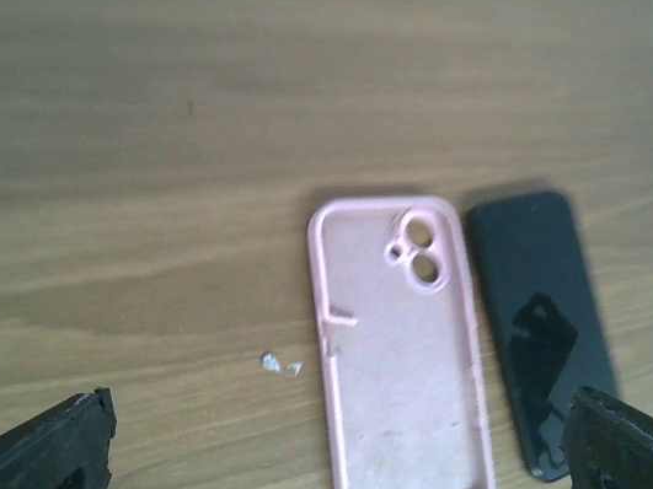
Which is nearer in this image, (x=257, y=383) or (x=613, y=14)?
(x=257, y=383)

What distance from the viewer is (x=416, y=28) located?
0.863 ft

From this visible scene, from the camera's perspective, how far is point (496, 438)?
0.24 metres

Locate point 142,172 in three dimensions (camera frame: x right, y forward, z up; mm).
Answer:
(-77, 201, 30)

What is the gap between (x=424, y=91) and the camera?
0.26m

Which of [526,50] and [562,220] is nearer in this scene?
[562,220]

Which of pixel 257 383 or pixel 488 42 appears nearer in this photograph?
pixel 257 383

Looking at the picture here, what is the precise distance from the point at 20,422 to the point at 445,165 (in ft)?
0.72

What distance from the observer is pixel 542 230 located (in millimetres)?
258

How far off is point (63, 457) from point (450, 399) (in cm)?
18.7

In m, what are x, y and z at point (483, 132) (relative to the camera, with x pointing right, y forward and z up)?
(0.088, 0.268, 0.063)

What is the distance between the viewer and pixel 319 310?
214 mm

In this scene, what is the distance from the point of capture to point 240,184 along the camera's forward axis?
215 mm

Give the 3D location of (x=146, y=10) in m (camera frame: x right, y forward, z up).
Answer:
(-0.079, 0.213, 0.103)

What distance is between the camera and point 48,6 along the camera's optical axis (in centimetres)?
19.9

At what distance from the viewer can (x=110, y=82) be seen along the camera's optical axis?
0.665 ft

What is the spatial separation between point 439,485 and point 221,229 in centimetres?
15.5

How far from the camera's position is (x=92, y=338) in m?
0.18

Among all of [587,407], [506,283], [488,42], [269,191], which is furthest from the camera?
[488,42]

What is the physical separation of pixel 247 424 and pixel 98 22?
18.1 centimetres

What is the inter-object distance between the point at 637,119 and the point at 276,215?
0.852ft

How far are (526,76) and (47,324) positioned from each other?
0.922ft

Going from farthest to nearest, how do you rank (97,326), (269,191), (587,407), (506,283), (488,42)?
1. (488,42)
2. (506,283)
3. (269,191)
4. (97,326)
5. (587,407)
